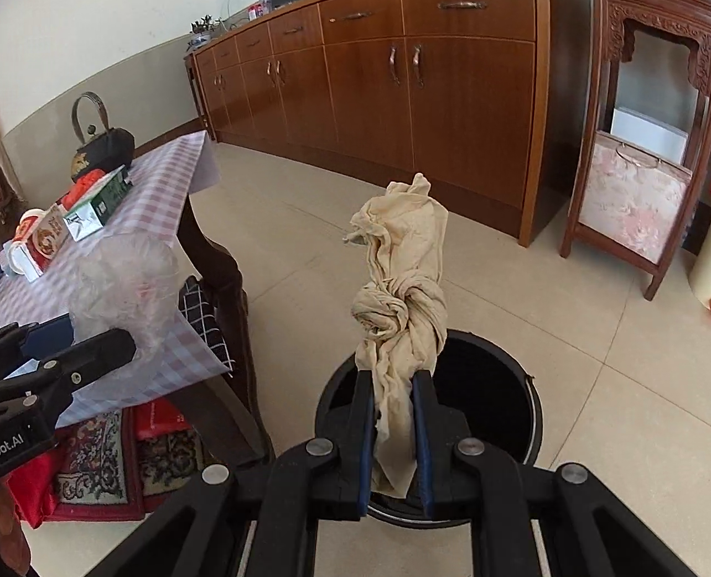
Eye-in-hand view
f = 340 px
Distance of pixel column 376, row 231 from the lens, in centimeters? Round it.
Pixel column 376, row 231 lies at roughly 15 cm from the camera.

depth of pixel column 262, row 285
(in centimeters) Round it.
Relative to the camera, pixel column 262, row 285 sits at a depth of 92 cm.

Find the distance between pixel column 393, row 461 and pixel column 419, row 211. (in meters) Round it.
The Euclidean distance from pixel column 393, row 461 to pixel column 419, row 211 measures 0.12 m.

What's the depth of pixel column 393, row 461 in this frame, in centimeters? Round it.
Looking through the camera, pixel column 393, row 461 is about 10 cm away.

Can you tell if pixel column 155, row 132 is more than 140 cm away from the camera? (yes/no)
Yes

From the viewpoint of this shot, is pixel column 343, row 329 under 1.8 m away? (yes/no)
Yes

